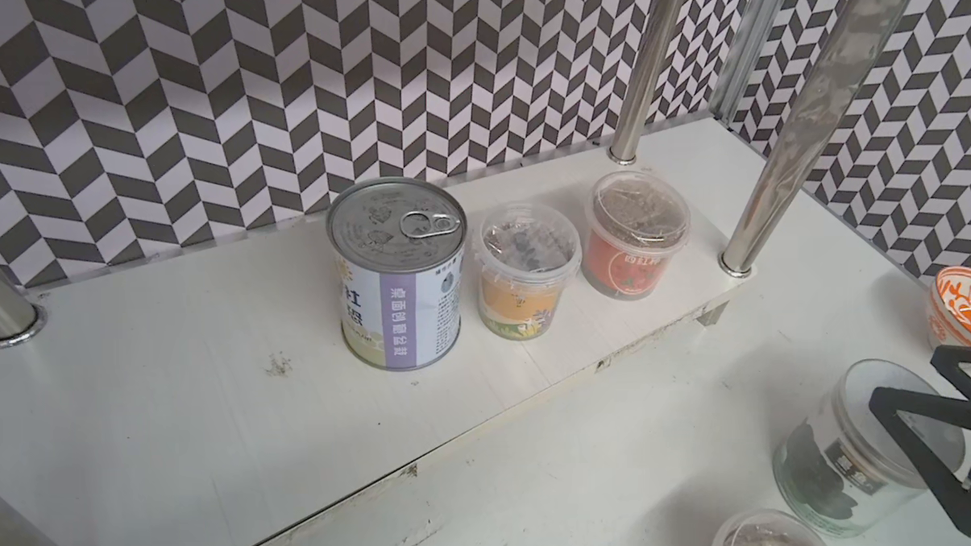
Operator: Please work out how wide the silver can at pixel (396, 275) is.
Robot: Around 0.065 metres.
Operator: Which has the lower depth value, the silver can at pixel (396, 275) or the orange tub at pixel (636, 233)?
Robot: The silver can.
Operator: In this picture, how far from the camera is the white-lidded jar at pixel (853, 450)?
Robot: Around 0.352 metres.
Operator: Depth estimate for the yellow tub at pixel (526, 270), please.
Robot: Around 0.331 metres.
